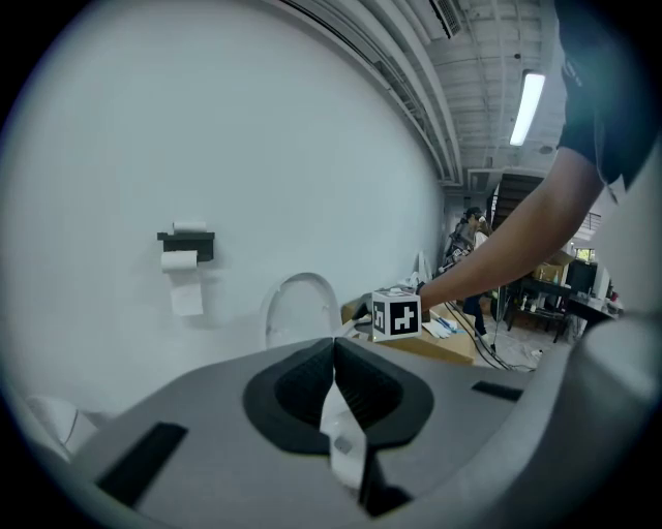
Can you measure pixel x=214, y=205 to the lid at x=300, y=309?
A) 26.4 cm
B) 8.4 cm
C) 47.0 cm
D) 14.9 cm
C
The lid at x=300, y=309 vs pixel x=314, y=156: is the first one nearer the camera?
A) Yes
B) No
A
distance from camera to pixel x=357, y=247?
A) 49.0 cm
B) 100.9 cm
C) 427.7 cm
D) 207.7 cm
B
